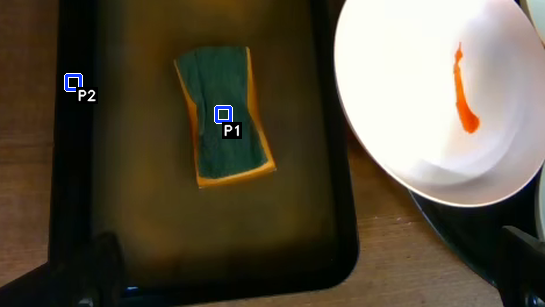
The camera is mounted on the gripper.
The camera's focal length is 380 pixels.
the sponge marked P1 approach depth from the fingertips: 16.5 cm
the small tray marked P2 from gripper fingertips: 24.7 cm
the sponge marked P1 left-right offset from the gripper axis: left by 6.0 cm
